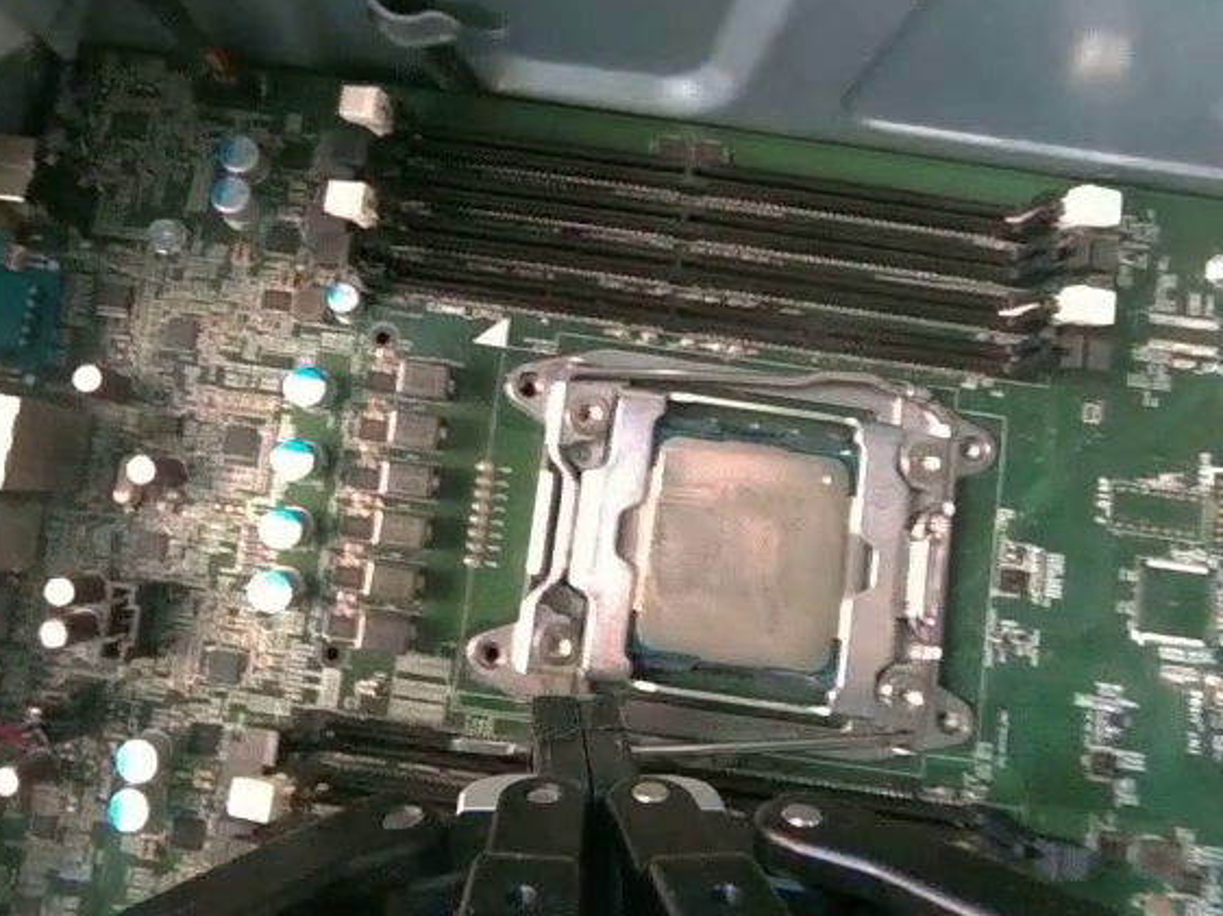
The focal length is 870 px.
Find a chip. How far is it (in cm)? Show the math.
Location: (745, 549)
Edge pixels: (730, 666), (746, 442)
Apparent size = √((746 - 730)² + (666 - 442)²) = 225 px
Physical size ≈ 4.4 cm
Depth = focal length × physical size / apparent size = 870 × 4.4 / 225 = 17.0 cm
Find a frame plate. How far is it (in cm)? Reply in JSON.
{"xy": [915, 558], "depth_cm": 17.3}
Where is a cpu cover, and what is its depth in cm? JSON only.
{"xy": [582, 525], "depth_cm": 17.3}
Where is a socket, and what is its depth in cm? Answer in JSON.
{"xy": [582, 444], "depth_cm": 17.8}
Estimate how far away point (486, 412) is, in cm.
18.1
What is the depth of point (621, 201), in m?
0.186
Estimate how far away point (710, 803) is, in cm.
11.7
